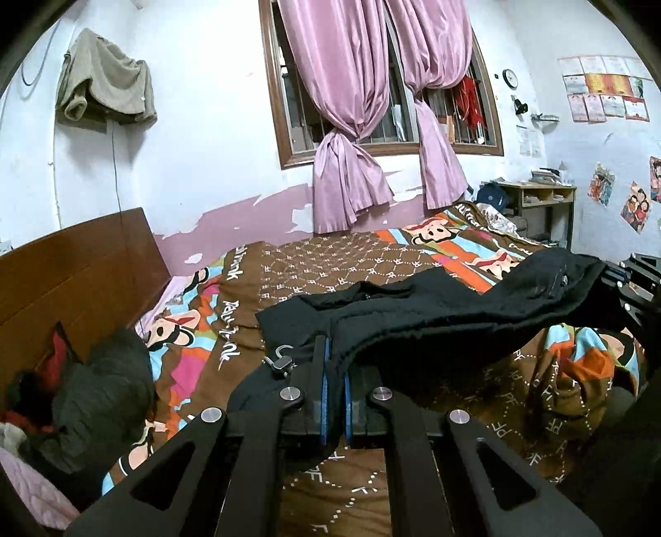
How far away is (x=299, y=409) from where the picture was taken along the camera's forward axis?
7.3 centimetres

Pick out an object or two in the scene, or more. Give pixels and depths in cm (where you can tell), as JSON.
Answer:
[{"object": "wooden headboard", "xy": [74, 272]}, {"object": "black padded jacket", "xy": [434, 305]}, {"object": "small cord lock", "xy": [281, 364]}, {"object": "bed", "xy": [313, 269], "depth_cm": 111.5}]

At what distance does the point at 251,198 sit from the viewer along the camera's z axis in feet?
4.955

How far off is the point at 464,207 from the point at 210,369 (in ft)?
5.569

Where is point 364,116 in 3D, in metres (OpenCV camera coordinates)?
(0.209, -1.072, 1.434)

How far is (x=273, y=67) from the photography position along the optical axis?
1258 mm

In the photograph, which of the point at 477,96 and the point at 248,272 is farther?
the point at 477,96

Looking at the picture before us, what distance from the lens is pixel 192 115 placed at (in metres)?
1.242

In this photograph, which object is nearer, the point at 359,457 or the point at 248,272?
the point at 359,457

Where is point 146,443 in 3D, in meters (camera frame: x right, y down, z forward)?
(-0.381, 0.335, 0.333)

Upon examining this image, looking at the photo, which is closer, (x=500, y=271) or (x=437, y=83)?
(x=500, y=271)

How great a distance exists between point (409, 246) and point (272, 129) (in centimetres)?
114.2

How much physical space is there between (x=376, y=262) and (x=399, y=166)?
3.131ft

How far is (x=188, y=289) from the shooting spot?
1.180 meters

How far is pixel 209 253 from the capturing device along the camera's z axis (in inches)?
60.89

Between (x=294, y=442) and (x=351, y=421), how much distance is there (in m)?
0.019

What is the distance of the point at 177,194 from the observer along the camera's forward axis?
137.9 cm

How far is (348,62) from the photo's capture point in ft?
4.088
